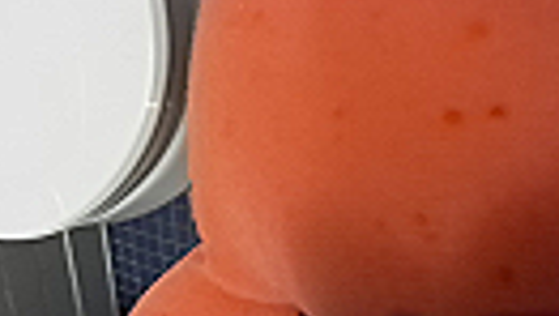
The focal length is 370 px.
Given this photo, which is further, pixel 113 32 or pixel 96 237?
pixel 96 237

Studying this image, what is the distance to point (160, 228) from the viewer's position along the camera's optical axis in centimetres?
97.1

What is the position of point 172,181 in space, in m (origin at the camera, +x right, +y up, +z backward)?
(-0.088, -0.019, -0.312)

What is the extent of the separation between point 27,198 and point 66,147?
7.7 cm

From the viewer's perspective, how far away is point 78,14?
22.9cm

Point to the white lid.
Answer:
(32,79)

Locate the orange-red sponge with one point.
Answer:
[416, 125]

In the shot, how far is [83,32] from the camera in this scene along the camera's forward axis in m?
0.232

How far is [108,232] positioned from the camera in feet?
3.547

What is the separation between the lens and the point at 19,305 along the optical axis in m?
0.916

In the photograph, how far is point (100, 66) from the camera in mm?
236

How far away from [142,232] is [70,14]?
0.864 m

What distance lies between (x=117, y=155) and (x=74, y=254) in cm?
93.2

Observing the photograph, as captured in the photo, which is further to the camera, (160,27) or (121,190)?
(121,190)

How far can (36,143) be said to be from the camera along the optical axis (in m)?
0.283

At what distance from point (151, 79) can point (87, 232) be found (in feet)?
3.172

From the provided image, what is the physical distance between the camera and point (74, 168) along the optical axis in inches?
10.83

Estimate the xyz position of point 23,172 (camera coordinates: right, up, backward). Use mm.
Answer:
(-206, -12, -302)

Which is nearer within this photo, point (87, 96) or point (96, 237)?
point (87, 96)
